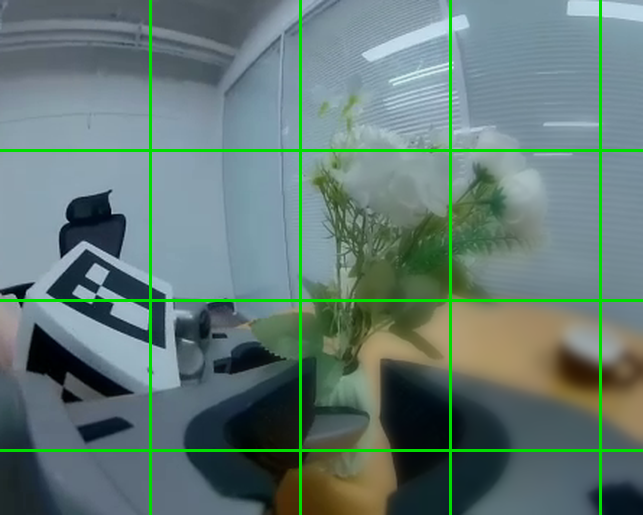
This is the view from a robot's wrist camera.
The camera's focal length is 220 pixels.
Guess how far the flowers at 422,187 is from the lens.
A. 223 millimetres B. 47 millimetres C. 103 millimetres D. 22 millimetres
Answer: C. 103 millimetres
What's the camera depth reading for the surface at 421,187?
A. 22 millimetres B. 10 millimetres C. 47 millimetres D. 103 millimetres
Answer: D. 103 millimetres
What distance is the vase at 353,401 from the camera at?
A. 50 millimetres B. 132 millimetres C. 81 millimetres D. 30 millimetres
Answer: B. 132 millimetres
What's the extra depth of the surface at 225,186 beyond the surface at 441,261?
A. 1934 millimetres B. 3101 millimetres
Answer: A. 1934 millimetres
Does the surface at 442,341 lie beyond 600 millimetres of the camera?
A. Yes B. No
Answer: B. No
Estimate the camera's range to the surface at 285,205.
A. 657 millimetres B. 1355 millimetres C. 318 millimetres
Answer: B. 1355 millimetres
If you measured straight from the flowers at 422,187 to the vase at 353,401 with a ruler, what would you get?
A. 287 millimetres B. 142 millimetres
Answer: B. 142 millimetres
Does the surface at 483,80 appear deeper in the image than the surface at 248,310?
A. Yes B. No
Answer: B. No
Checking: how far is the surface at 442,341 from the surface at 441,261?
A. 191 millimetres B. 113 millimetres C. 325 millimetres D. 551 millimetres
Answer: C. 325 millimetres
